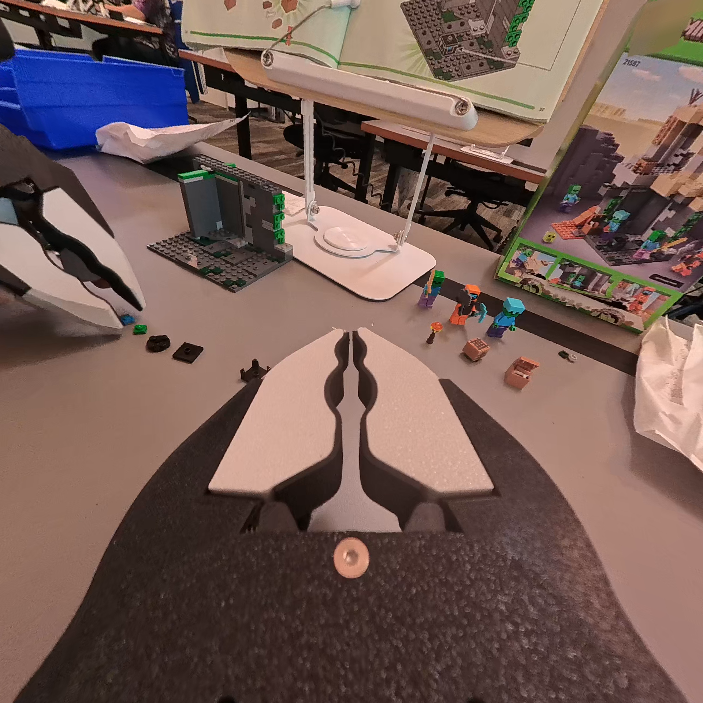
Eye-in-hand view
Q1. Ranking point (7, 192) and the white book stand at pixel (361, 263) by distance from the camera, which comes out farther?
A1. The white book stand at pixel (361, 263).

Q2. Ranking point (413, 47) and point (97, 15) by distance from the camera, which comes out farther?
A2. Point (97, 15).

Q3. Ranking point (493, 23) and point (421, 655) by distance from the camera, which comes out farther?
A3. Point (493, 23).

